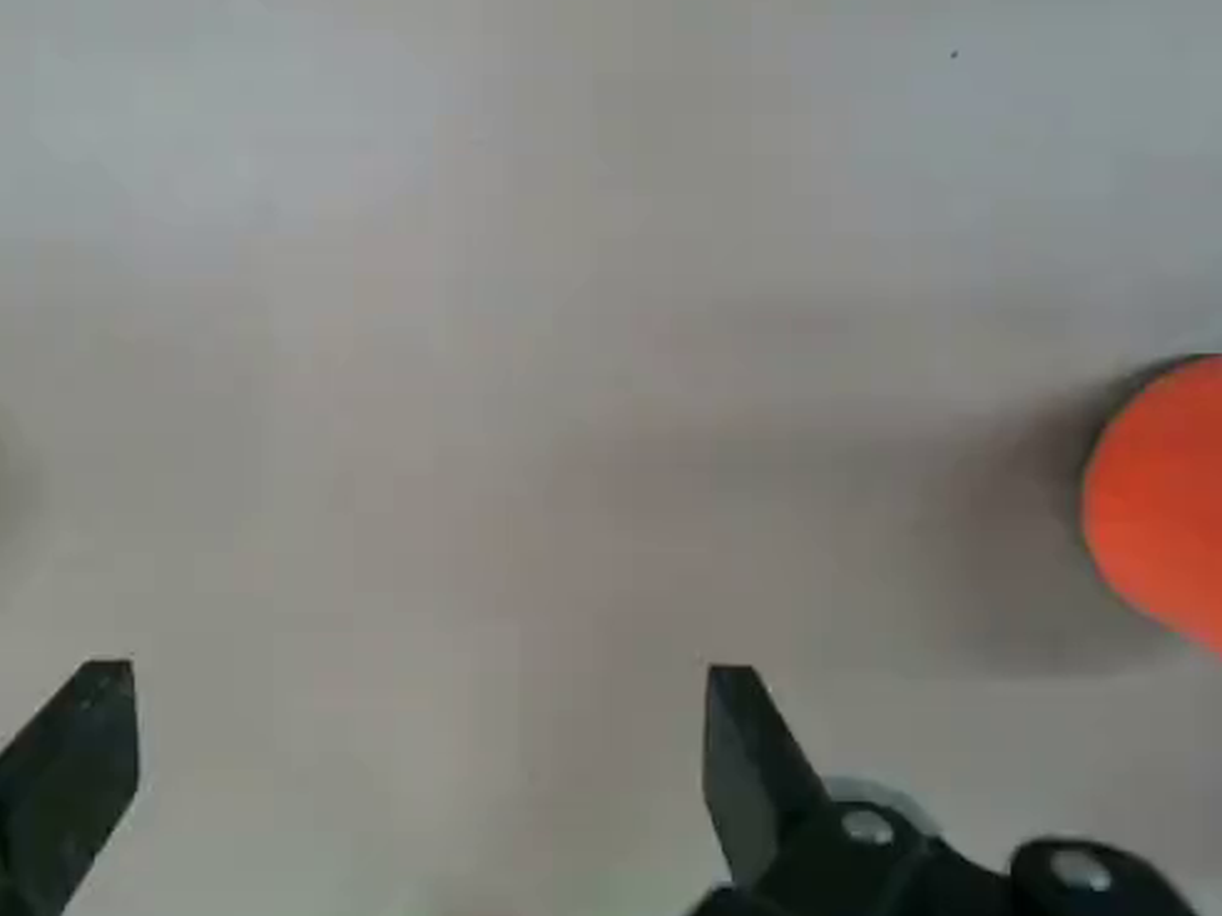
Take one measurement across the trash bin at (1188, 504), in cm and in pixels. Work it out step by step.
Physical size ≈ 17.0 cm
Opposite edges: (1173, 362), (1173, 630)
Apparent size = 630 − 362 = 268 px
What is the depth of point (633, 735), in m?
0.674
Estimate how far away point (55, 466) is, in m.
0.659
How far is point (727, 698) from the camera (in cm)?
12.6
